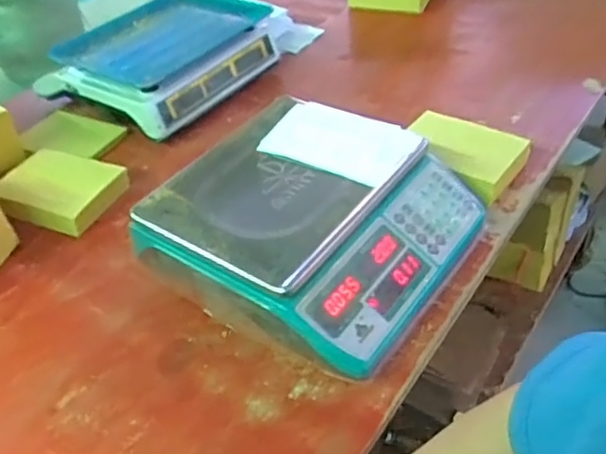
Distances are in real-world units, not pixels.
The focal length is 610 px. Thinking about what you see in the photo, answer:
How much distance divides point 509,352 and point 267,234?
2.552 feet

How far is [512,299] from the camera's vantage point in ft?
4.466

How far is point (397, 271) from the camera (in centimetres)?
66.3

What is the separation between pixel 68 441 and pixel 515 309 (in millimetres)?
999

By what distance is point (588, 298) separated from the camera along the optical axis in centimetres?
184.7

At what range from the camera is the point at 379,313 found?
63.2cm

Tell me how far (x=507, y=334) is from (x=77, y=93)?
90.0cm

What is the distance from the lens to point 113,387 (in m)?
0.640

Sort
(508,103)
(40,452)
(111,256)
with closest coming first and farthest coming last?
(40,452) < (111,256) < (508,103)

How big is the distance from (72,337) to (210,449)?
0.728 feet

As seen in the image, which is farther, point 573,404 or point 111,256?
point 111,256

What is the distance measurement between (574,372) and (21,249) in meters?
0.685

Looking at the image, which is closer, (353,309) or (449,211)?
(353,309)

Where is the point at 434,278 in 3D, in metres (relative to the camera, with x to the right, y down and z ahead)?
(0.146, 0.057, 0.680)

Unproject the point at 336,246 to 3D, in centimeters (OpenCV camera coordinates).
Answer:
(3.5, 2.1, 64.5)

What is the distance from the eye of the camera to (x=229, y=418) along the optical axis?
605mm

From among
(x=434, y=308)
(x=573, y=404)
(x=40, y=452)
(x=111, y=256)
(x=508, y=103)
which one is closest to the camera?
(x=573, y=404)

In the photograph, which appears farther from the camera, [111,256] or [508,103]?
[508,103]

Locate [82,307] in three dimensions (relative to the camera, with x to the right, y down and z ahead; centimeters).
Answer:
(-26.0, 9.5, 72.1)

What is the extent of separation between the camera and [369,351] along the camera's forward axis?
60.5 centimetres

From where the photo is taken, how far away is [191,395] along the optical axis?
624 mm

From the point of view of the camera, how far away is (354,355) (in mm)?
598

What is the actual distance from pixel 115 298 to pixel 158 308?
0.056 meters
